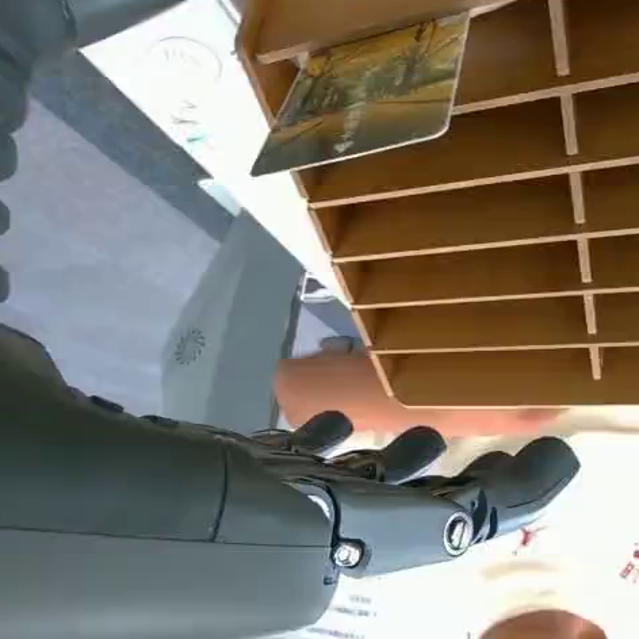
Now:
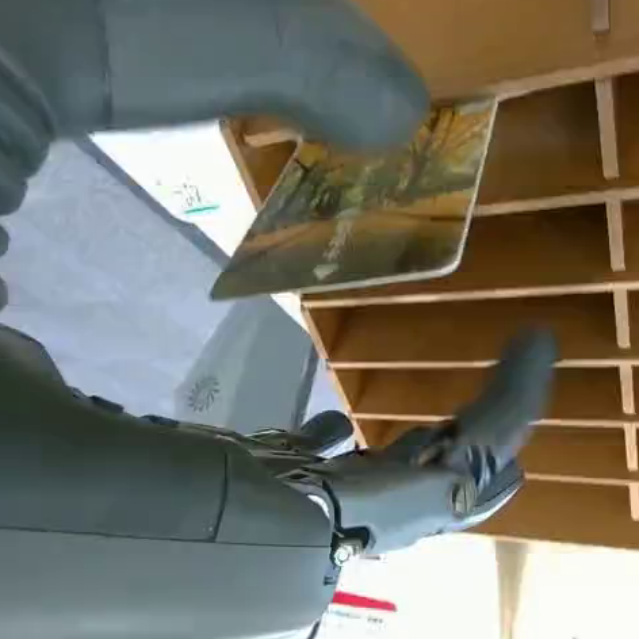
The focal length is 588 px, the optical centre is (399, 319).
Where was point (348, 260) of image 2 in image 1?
[361, 137]
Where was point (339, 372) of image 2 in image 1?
[342, 267]
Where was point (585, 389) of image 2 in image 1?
[549, 263]
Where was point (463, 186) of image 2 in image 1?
[447, 78]
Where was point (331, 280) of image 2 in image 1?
[350, 152]
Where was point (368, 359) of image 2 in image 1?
[368, 252]
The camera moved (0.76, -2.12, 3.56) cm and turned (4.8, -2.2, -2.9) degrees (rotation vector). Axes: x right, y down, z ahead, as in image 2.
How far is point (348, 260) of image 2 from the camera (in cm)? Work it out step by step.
Match in image 1: (361, 137)
Lens distortion: small
Corrected for the turn = (361, 137) rotated by (-4.8, 2.2, 2.9) degrees = (392, 189)
Parallax in y = 189 - 260 = -71 px
Pixels from centre = 189 - 319 = -130 px
Depth = (focal length * move down - pixels from centre * move ahead) / parallax = (588 * (-2.12) - (-130) * 3.56) / (-71) = (-1246.56 - (-462.8)) / (-71) = -783.76 / (-71) = 11.0 cm
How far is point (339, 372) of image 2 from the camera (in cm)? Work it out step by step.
Match in image 1: (342, 267)
Lens distortion: small
Corrected for the turn = (342, 267) rotated by (-4.8, 2.2, 2.9) degrees = (366, 314)
Parallax in y = 314 - 372 = -58 px
Pixels from centre = 314 - 319 = -5 px
Depth = (focal length * move down - pixels from centre * move ahead) / parallax = (588 * (-2.12) - (-5) * 3.56) / (-58) = (-1246.56 - (-17.8)) / (-58) = -1228.76 / (-58) = 21.2 cm
